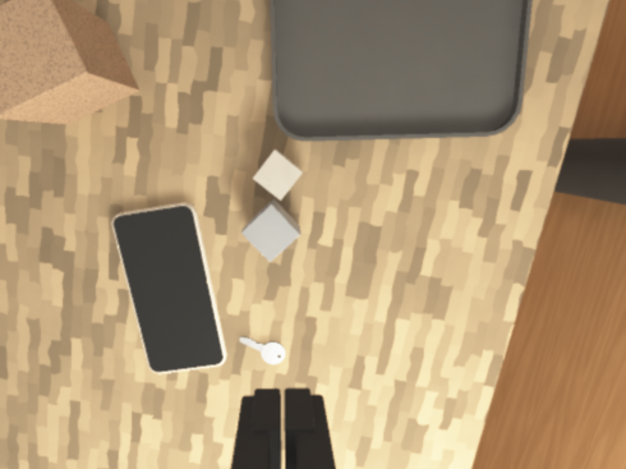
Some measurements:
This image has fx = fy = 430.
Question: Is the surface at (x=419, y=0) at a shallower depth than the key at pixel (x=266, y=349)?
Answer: Yes

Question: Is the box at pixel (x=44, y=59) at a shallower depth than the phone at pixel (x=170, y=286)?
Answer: Yes

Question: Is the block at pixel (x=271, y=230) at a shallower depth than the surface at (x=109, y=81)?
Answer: No

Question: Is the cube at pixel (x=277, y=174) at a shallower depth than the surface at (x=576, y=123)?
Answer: Yes

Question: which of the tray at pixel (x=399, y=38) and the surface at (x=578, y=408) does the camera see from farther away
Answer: surface at (x=578, y=408)

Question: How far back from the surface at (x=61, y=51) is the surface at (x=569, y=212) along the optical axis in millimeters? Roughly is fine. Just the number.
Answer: 542

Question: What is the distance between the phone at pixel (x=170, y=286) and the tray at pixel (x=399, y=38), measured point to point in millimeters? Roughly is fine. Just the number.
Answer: 290

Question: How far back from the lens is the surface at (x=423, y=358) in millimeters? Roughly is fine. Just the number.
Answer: 426

